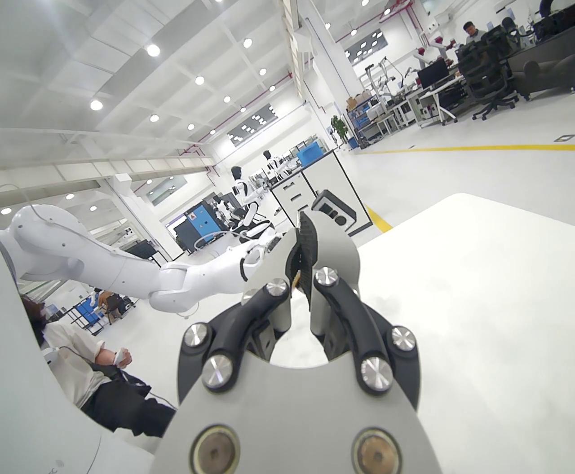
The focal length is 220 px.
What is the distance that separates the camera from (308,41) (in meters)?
4.784

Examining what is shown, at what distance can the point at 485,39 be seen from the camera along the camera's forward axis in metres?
2.717

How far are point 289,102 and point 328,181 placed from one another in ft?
17.630

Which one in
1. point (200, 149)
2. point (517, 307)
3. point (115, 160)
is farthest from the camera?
point (200, 149)

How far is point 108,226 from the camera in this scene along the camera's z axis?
5724mm

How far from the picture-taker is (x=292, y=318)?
52.7cm

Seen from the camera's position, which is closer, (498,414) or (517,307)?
(498,414)

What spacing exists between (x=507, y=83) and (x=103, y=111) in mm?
6845

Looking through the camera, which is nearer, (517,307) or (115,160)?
(517,307)

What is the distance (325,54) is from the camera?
4985 mm

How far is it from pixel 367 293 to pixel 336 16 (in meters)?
7.552

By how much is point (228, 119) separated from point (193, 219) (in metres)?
3.490

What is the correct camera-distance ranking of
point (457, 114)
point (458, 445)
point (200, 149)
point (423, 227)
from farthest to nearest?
point (200, 149)
point (457, 114)
point (423, 227)
point (458, 445)

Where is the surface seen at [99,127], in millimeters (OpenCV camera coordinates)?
(-4053, -2121, 4321)

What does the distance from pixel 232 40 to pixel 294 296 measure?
5612mm

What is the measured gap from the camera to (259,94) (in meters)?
6.467

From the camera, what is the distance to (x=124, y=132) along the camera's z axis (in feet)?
16.219

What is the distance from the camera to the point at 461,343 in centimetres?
25.9

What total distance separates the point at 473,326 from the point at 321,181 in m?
2.071

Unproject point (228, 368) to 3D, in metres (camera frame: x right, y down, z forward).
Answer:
(-0.018, 0.041, 0.061)

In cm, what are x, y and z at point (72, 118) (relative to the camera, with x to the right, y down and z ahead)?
(-406.5, -203.7, 368.7)

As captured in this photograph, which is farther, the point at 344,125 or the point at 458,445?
the point at 344,125

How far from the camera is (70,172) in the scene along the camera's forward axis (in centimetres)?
435.3
